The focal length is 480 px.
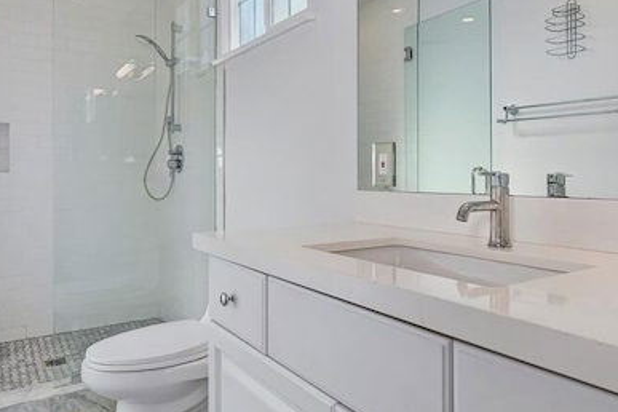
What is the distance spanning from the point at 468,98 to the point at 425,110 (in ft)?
0.51

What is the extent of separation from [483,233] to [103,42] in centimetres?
233

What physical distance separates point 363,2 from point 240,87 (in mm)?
908

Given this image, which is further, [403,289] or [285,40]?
[285,40]

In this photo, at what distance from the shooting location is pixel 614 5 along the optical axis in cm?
100

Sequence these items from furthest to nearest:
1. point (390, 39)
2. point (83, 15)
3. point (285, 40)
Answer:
1. point (83, 15)
2. point (285, 40)
3. point (390, 39)

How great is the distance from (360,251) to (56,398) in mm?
1745

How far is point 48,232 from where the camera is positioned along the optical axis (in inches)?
123

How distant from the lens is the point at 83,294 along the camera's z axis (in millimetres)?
2648

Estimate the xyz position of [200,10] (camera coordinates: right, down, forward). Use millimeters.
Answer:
(-614, -1105, 2604)

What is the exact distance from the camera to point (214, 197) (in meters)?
2.59

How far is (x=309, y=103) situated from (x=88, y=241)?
1.65 metres

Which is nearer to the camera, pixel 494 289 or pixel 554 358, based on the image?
pixel 554 358

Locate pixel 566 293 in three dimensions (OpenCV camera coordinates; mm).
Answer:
(348, 116, 677)

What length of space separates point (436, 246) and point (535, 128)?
0.37 metres

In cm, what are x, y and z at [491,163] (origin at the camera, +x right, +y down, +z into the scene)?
(46, -11, 124)

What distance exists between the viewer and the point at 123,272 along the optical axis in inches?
110

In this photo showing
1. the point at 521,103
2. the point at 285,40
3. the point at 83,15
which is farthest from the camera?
the point at 83,15

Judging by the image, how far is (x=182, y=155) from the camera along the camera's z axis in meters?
2.75

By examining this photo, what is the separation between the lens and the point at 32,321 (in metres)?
3.09

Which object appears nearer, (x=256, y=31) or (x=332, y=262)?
(x=332, y=262)

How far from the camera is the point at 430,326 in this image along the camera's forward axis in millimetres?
659

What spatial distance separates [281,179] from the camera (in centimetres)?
201
